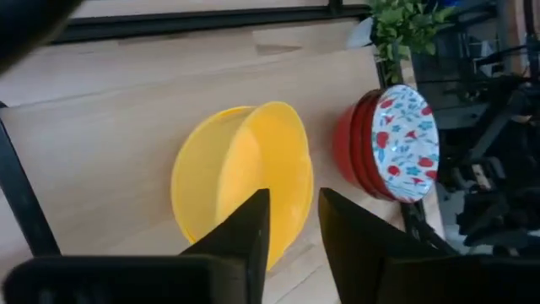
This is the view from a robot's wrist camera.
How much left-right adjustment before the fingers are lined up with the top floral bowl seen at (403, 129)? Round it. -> 14 centimeters to the right
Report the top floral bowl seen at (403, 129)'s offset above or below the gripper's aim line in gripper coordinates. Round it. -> 3 centimeters down
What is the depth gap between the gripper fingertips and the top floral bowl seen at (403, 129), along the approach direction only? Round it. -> 22 centimeters
